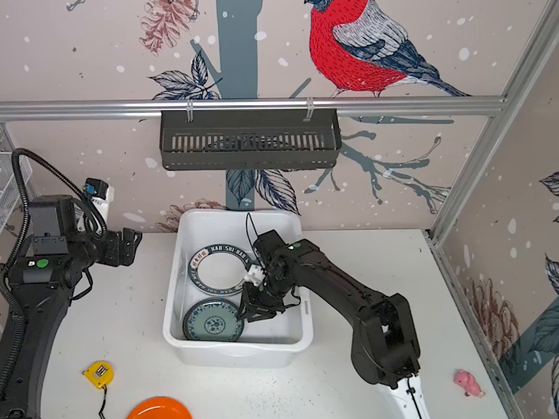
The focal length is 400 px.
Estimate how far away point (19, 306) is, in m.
0.508
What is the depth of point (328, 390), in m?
0.922
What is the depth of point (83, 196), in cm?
66.6
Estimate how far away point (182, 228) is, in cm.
107.6
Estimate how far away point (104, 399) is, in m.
0.905
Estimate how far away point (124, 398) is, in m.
0.905
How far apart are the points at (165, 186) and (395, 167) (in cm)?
63.5
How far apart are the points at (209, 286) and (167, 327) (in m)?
0.249
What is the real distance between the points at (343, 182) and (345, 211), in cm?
10.8
